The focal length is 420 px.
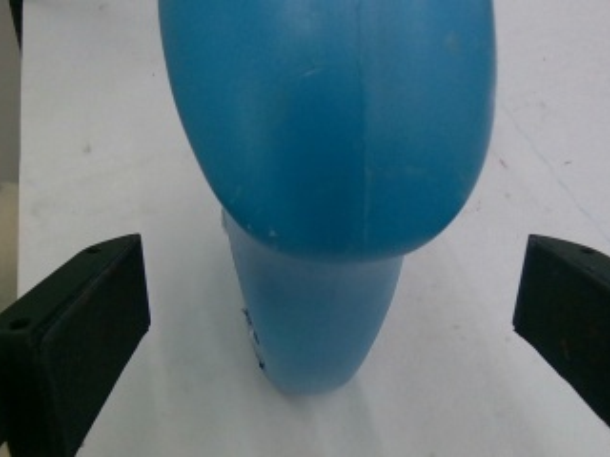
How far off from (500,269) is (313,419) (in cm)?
12.1

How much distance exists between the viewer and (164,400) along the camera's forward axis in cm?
17.9

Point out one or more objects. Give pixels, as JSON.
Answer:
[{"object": "blue bottle", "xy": [326, 143]}]

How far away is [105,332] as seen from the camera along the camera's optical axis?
0.246 feet

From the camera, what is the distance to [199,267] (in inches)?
8.33

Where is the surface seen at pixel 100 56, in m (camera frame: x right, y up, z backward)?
(-0.147, 0.124, -0.290)

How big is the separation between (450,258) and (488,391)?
66 mm

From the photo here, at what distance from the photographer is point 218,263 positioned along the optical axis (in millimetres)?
213

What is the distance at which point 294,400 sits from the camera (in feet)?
0.593

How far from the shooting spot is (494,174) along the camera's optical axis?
24.7 centimetres

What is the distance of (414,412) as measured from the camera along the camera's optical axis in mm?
180

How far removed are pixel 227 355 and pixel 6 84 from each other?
1.370 m

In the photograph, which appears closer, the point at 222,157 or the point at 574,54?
the point at 222,157

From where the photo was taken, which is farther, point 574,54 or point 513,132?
point 574,54

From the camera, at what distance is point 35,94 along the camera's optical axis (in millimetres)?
271

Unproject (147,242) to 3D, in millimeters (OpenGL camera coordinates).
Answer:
(-84, -8, -218)

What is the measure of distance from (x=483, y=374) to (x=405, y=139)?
0.553ft

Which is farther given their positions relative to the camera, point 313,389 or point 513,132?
point 513,132
